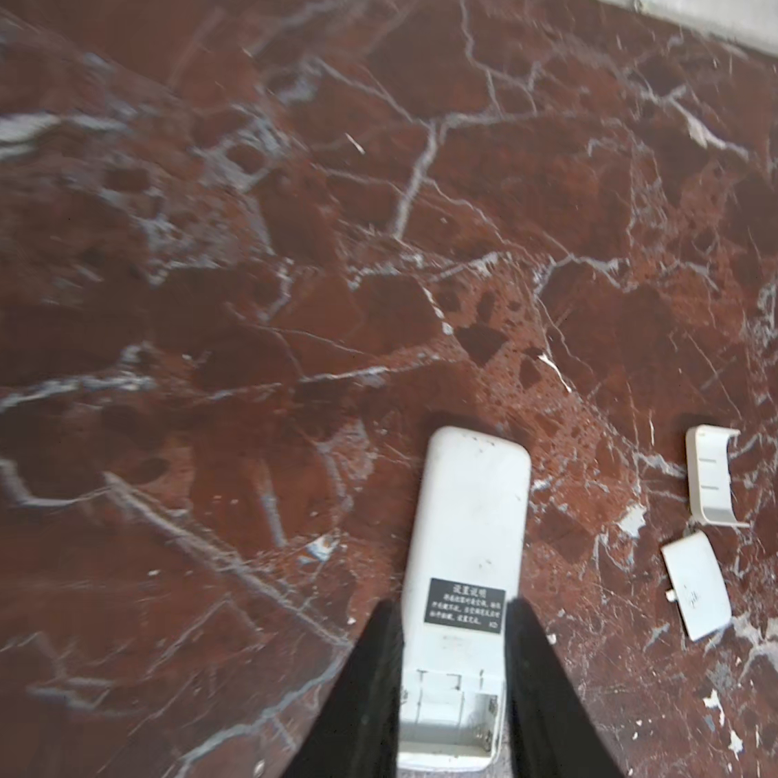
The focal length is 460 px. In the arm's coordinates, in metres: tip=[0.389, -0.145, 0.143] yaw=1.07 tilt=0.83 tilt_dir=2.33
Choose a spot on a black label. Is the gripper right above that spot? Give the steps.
Black label: pixel (465, 601)
Spot straight below the gripper: (357, 572)
Error right in the picture ≈ 0.047 m
Error up in the picture ≈ -0.012 m
Picture right, in the arm's axes = (cos(yaw), sin(yaw)) = (cos(1.07), sin(1.07)) = (0.480, 0.877)
Picture up, in the arm's axes = (-sin(yaw), cos(yaw)) = (-0.877, 0.480)
Move = error right × picture right + error up × picture up = 0.047 × (0.480, 0.877) + (-0.012) × (-0.877, 0.480) = (0.033, 0.035) m
Target = tip + move = (0.389, -0.145) + (0.033, 0.035) = (0.422, -0.110) m
Length of the move = √(0.033² + 0.035²) = 0.048 m
Lined up (within 0.02 m)? 0.048 ≥ 0.02, so no
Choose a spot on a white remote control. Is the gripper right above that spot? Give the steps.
White remote control: pixel (465, 511)
Spot straight below the gripper: (357, 572)
Error right in the picture ≈ 0.047 m
Error up in the picture ≈ 0.025 m
Picture right, in the arm's axes = (cos(yaw), sin(yaw)) = (cos(1.07), sin(1.07)) = (0.480, 0.877)
Picture up, in the arm's axes = (-sin(yaw), cos(yaw)) = (-0.877, 0.480)
Move = error right × picture right + error up × picture up = 0.047 × (0.480, 0.877) + 0.025 × (-0.877, 0.480) = (0.001, 0.053) m
Target = tip + move = (0.389, -0.145) + (0.001, 0.053) = (0.390, -0.092) m
Length of the move = √(0.001² + 0.053²) = 0.053 m
Lined up (within 0.02 m)? 0.053 ≥ 0.02, so no
